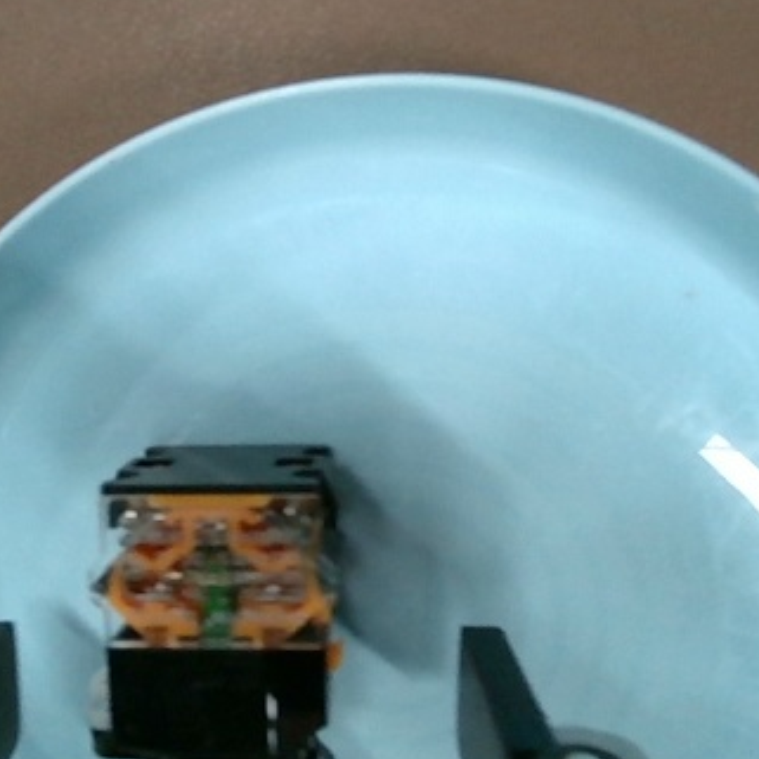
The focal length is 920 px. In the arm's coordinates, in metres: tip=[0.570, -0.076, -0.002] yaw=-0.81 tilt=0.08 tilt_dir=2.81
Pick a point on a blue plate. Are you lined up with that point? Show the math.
Blue plate: at (646, 433)
Going straight down, the gripper lands at: (236, 689)
Error right in the image ~ 0.070 m
Error up in the image ~ 0.046 m
Image right, in the arm's axes = (cos(yaw), sin(yaw)) = (cos(-0.81), sin(-0.81)) = (0.689, -0.724)
Image up, in the arm's axes = (-sin(yaw), cos(yaw)) = (0.724, 0.689)
Move = error right * image right + error up * image up = 0.070 * (0.689, -0.724) + 0.046 * (0.724, 0.689) = (0.082, -0.019) m
New position = tip + move = (0.570, -0.076) + (0.082, -0.019) = (0.652, -0.095) m
Length of the move = sqrt(0.082**2 + (-0.019)**2) = 0.084 m
Lined up (within 0.02 m)? 0.084 >= 0.02, so no
